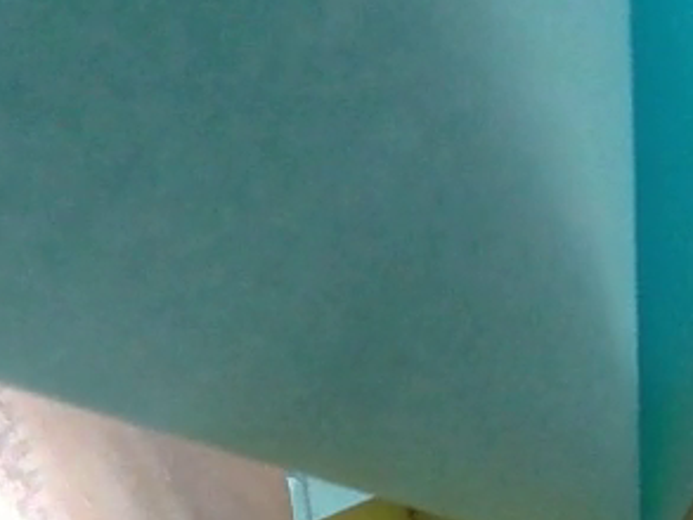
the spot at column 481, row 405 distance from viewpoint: 8 cm.
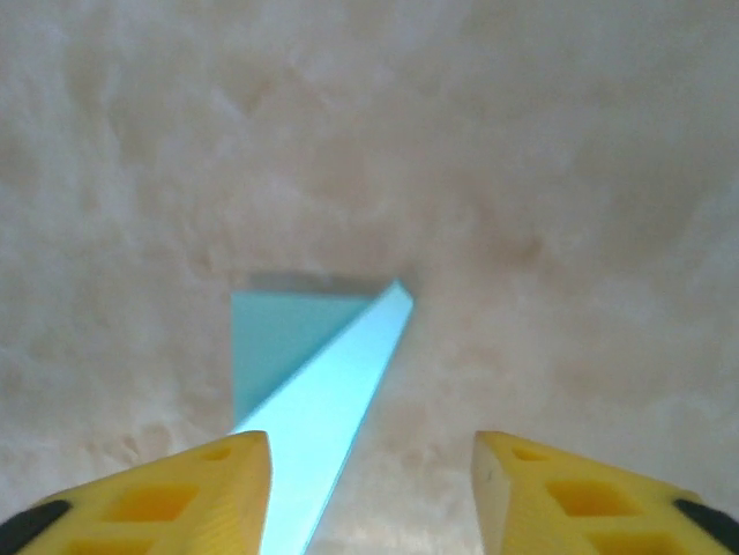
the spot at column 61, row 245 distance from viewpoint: 28 cm.
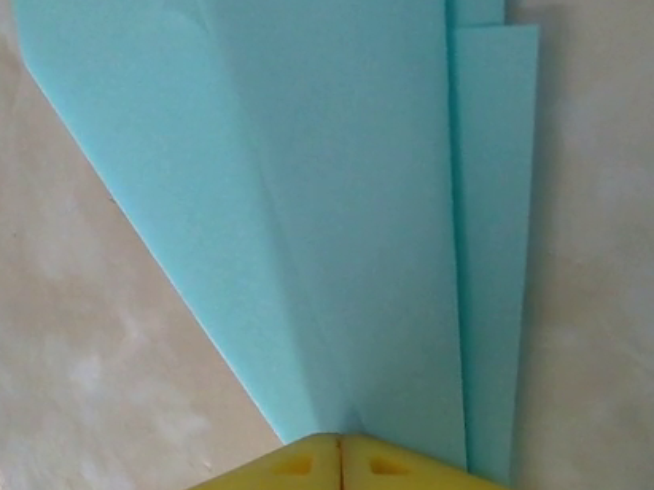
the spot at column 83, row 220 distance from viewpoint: 12 cm.
